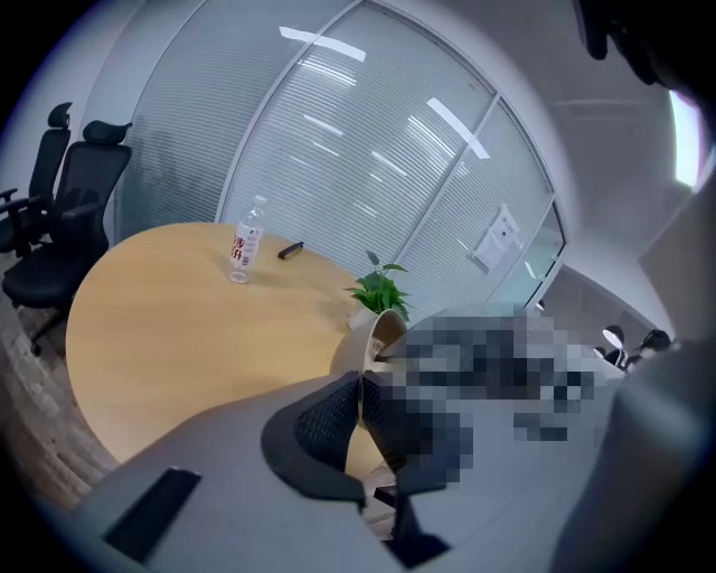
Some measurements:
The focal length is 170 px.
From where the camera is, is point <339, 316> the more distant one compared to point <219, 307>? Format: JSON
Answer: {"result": true}
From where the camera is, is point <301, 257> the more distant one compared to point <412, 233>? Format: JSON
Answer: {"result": false}
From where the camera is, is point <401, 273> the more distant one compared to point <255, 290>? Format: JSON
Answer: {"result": true}
